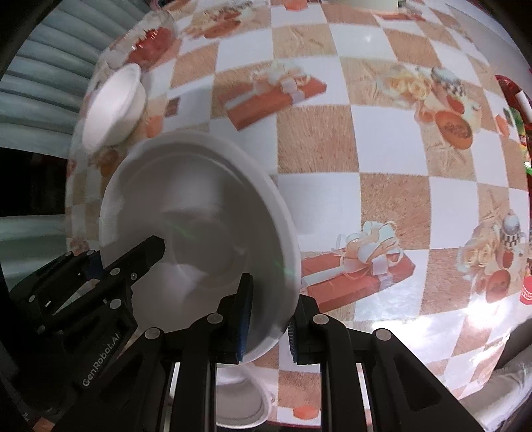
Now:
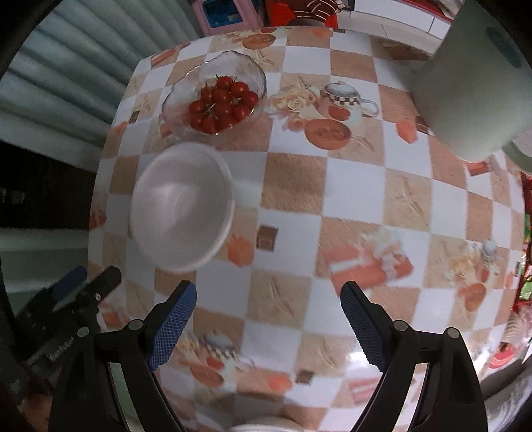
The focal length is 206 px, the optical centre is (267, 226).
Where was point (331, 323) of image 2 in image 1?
hidden
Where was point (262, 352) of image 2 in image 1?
hidden
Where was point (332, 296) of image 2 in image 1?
[230, 131]
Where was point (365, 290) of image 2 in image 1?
[267, 115]
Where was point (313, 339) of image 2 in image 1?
hidden
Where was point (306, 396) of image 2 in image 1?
hidden
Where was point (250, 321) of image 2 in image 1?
hidden
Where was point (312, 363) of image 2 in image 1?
hidden
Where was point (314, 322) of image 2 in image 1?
hidden
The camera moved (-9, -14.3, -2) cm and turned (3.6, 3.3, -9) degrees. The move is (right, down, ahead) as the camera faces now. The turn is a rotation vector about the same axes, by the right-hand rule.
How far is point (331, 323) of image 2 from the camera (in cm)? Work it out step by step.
Match in image 1: hidden, so can't triangulate
Depth ≈ 18.1 cm
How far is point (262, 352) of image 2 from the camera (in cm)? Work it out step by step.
Match in image 1: hidden, so can't triangulate
Depth ≈ 19.3 cm
